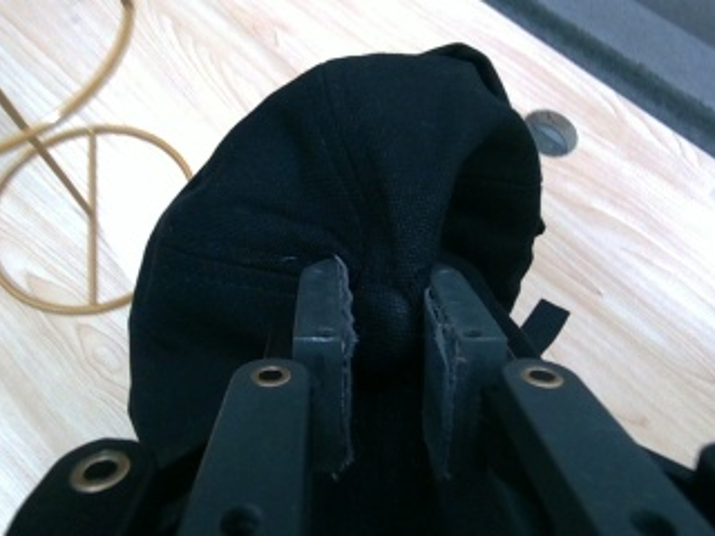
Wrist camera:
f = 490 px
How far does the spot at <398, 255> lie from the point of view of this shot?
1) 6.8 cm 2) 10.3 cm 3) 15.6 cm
2

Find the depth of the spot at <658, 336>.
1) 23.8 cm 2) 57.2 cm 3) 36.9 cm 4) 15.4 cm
3

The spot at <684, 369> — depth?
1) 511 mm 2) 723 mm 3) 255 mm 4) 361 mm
4

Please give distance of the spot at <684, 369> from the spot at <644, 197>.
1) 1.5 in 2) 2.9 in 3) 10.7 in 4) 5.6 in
4

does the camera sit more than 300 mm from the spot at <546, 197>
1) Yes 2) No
1

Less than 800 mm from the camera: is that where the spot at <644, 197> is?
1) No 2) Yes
2

